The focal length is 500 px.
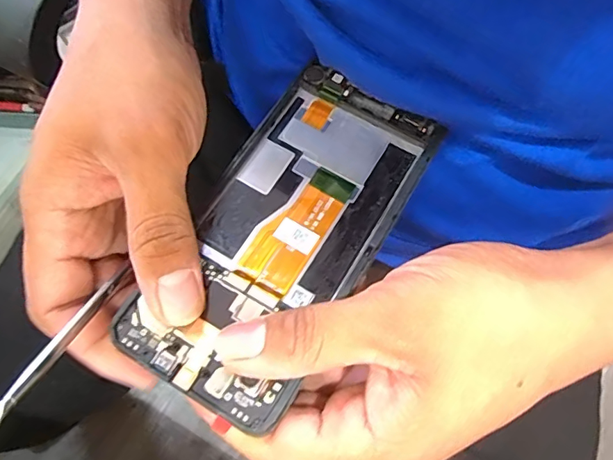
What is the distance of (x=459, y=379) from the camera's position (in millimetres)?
155

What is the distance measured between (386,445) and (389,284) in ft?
0.167

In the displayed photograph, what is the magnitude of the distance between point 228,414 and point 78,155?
0.107 meters

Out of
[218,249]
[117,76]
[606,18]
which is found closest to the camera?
[606,18]

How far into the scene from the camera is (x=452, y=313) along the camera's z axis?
157 millimetres

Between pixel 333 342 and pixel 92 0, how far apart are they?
0.158 m

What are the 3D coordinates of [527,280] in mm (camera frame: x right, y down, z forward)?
(72, 16, 163)

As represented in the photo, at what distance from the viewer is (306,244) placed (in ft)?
0.680

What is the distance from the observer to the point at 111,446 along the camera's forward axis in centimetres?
89.7

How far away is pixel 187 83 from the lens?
0.191 metres

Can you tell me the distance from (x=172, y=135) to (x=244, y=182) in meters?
0.048

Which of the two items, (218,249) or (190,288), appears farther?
(218,249)

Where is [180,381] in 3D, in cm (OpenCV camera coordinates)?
(-4.6, 5.5, 18.2)

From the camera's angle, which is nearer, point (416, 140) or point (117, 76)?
point (117, 76)

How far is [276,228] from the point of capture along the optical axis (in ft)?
0.688

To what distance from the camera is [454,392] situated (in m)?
0.155

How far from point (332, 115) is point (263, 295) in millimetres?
92

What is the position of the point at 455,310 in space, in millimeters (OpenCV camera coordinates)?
(47, 25, 157)

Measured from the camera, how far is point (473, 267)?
0.538 ft

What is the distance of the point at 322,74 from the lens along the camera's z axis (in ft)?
0.781

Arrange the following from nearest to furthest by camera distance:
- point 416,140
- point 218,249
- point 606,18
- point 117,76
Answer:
point 606,18
point 117,76
point 218,249
point 416,140

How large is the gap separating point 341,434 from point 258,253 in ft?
0.251

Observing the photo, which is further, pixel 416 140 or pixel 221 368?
pixel 416 140
